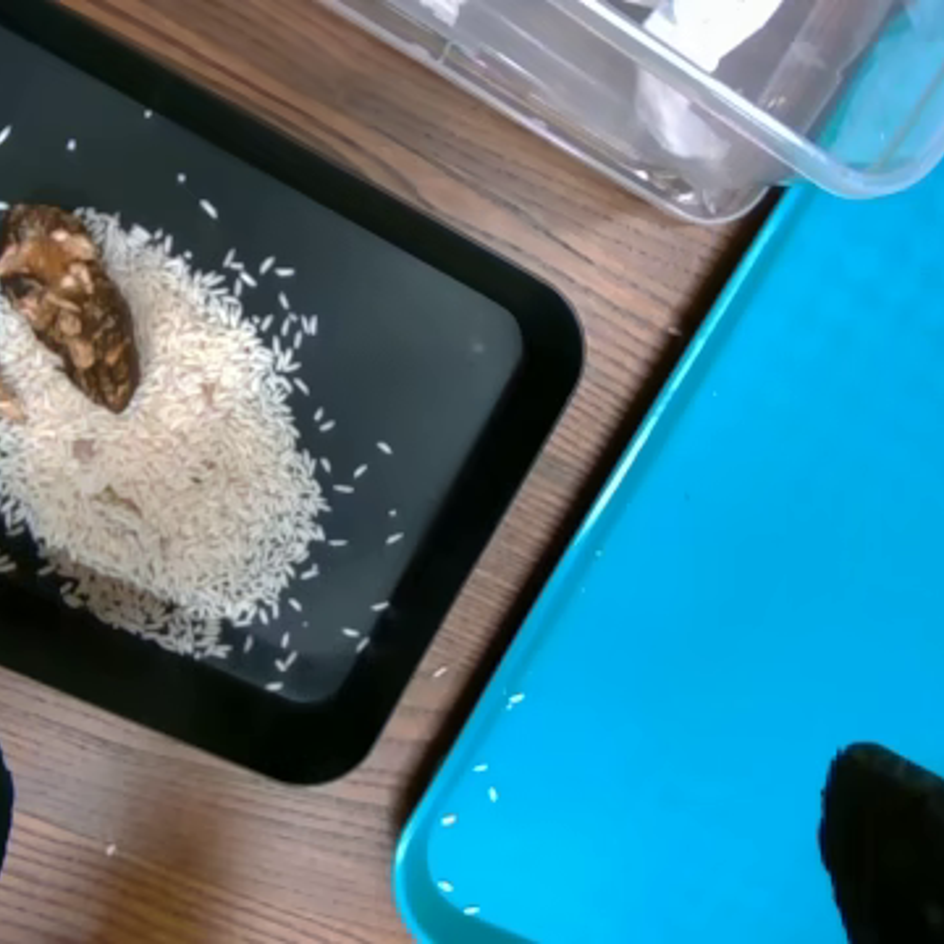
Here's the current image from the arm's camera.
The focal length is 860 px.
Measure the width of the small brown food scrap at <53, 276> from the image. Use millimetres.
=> Around 28 mm, I'd say.
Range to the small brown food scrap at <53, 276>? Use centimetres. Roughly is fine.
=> 26 cm, roughly.
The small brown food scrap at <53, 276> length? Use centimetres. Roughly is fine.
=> Looks like 7 cm.
